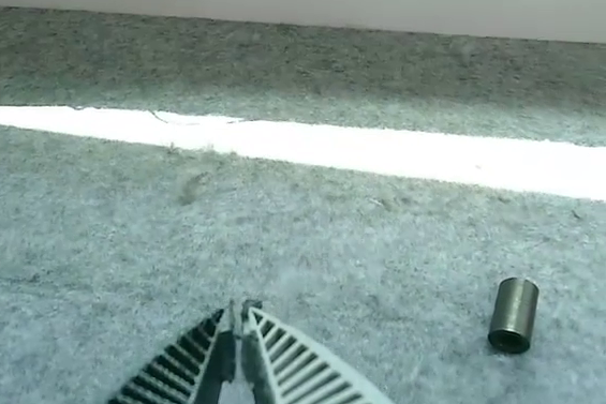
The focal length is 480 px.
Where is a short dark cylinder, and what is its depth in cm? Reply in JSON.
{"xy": [512, 326], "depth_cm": 22.1}
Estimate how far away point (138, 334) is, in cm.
23.1
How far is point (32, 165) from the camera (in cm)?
30.7
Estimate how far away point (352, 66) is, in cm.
38.7
